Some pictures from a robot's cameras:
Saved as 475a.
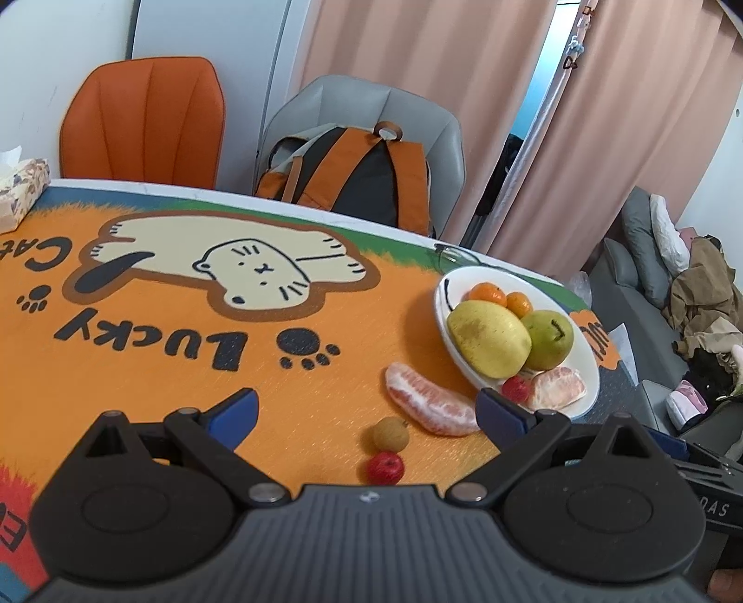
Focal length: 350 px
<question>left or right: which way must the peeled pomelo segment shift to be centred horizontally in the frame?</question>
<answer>Left</answer>
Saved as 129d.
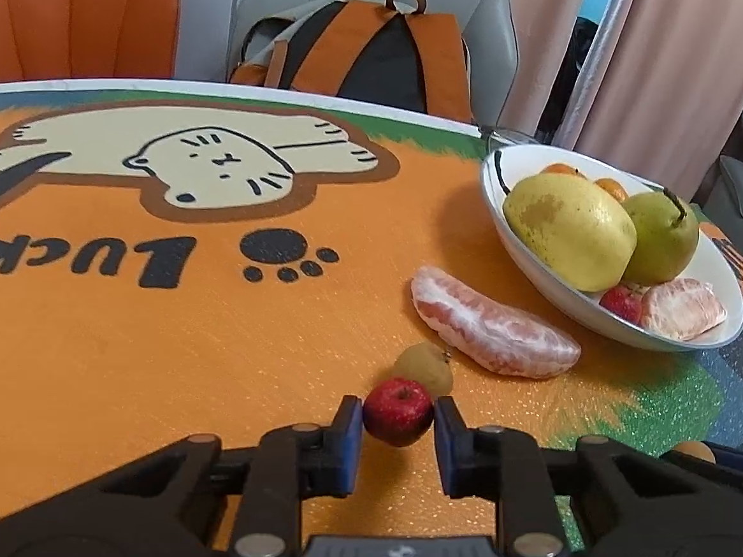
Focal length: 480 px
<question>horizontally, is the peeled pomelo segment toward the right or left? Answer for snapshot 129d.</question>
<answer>Right</answer>
